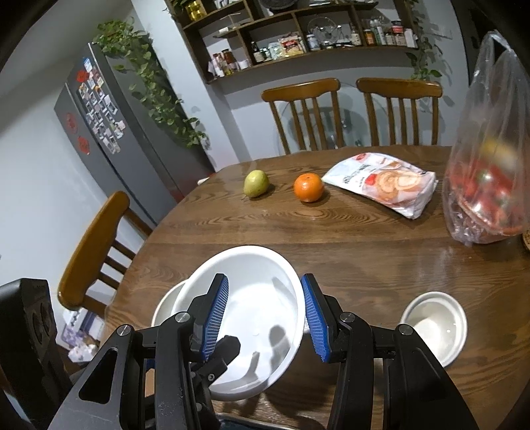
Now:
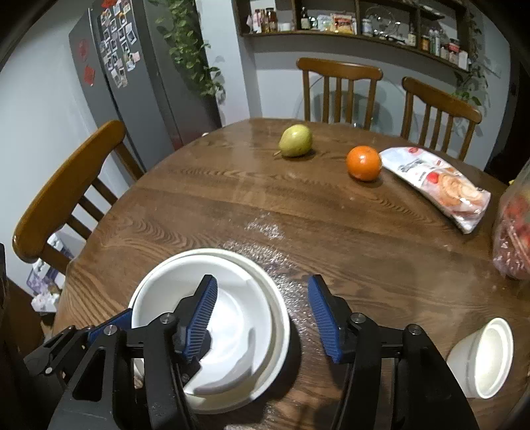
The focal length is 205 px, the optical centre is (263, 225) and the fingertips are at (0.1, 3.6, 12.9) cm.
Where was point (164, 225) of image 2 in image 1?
[172, 268]
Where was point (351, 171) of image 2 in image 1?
[298, 197]
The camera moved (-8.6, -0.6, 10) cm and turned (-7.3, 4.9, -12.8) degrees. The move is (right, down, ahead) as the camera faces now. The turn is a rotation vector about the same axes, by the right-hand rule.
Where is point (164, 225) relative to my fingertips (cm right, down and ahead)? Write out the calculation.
In image 1: (172, 268)
Lens distortion: too large to triangulate
Depth by eye ≈ 28.6 cm
Right of the camera ≈ -15.1 cm
Down from the camera ≈ -0.1 cm
Offset = (right, down, depth) − fingertips = (-15.1, -0.1, 28.6) − (0.1, 3.6, 12.9) = (-15.2, -3.7, 15.7) cm
Would the fingertips close on that exact spot? no
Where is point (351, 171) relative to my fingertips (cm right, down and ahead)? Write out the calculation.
In image 1: (298, 197)
Lens distortion: too large to triangulate
Depth by eye ≈ 29.5 cm
Right of the camera ≈ 13.9 cm
Down from the camera ≈ -8.6 cm
Offset = (right, down, depth) − fingertips = (13.9, -8.6, 29.5) − (0.1, 3.6, 12.9) = (13.8, -12.2, 16.6) cm
Would the fingertips close on that exact spot? no
